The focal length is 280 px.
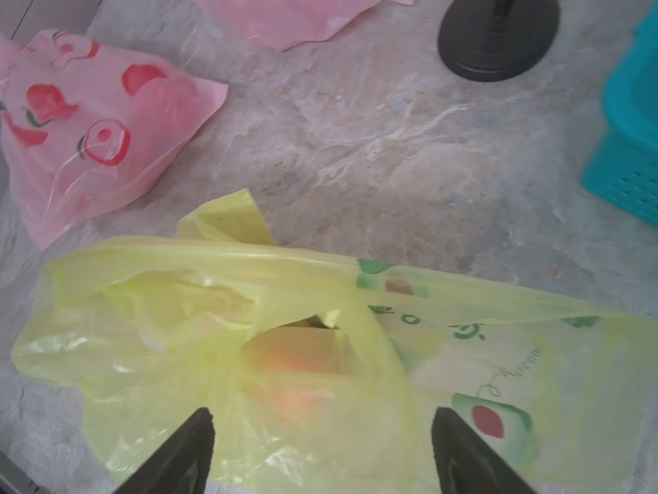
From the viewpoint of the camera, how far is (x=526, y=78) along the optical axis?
1.000 feet

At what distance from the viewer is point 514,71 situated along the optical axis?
0.301 m

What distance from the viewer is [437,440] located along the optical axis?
89 millimetres

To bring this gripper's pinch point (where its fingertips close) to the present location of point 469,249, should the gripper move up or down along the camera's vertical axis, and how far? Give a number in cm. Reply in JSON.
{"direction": "up", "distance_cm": 5.1}

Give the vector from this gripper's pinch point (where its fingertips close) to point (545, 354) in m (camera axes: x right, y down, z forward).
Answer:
(0.182, 0.029, 0.138)

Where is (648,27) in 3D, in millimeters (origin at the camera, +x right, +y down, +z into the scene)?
(198, -126, 181)

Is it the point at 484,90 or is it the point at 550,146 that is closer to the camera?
the point at 550,146

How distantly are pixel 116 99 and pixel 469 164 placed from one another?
0.393 metres

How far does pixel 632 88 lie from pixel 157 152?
43.7cm

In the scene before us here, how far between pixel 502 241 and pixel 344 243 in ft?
0.509

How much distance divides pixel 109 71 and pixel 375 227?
0.345 meters

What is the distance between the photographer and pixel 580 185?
0.265 m

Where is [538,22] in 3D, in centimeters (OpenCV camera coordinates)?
(21.8, -21.7, 30.1)

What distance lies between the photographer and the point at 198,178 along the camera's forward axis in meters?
0.378

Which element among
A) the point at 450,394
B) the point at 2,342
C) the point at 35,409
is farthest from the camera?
the point at 2,342

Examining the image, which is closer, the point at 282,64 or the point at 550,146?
the point at 550,146

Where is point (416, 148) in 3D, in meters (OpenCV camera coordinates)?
(0.097, -0.101, 0.313)

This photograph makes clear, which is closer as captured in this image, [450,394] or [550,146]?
[450,394]

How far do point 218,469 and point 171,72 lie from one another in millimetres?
406

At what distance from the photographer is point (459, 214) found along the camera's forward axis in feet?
0.935

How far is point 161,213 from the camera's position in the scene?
1.240 ft

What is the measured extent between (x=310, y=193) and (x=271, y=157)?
74 millimetres

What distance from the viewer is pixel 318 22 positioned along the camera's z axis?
34.0cm

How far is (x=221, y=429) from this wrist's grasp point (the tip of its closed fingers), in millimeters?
134

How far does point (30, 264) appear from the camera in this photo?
415 millimetres

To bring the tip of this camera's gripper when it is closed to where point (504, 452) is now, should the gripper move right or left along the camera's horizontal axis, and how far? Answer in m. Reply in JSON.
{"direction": "right", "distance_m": 0.142}

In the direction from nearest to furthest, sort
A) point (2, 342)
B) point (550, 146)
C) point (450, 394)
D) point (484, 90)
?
point (450, 394)
point (550, 146)
point (484, 90)
point (2, 342)
